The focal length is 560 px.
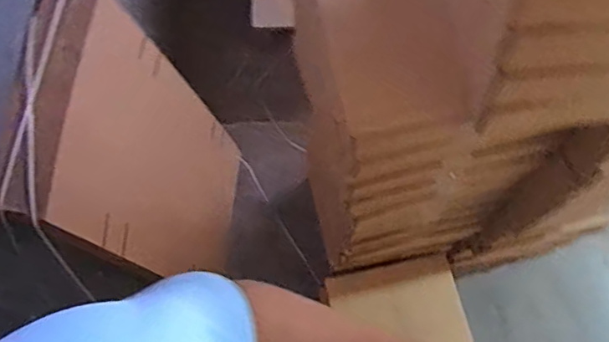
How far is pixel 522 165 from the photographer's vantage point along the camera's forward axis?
31.21 inches

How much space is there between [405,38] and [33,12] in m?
0.738

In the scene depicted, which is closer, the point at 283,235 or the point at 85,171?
the point at 85,171

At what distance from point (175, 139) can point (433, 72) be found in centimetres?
83.7

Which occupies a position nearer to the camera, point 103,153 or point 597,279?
point 103,153

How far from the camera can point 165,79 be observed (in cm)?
132.0

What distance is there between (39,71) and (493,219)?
2.922 feet

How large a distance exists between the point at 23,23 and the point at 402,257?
0.943m

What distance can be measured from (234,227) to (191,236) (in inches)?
18.34

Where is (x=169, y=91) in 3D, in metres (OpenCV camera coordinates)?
(-0.317, -0.188, 1.350)

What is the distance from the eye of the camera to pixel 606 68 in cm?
44.9

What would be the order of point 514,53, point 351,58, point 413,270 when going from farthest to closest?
point 413,270, point 351,58, point 514,53

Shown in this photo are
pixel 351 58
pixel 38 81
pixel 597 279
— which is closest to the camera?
pixel 351 58

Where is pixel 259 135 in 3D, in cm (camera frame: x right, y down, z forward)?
(-14.8, -12.1, 189.9)

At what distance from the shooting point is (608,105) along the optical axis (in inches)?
20.97

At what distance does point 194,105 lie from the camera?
1.450 m

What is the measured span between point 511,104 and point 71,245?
75.9 cm

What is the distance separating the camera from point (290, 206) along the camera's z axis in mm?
1696

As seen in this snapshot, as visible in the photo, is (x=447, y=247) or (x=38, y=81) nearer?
(x=38, y=81)

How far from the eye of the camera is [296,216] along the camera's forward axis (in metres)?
1.686

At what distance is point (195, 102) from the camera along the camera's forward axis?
1.451m

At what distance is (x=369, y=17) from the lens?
0.713 m

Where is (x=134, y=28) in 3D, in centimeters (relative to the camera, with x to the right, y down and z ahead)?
(-34.2, -28.8, 115.7)
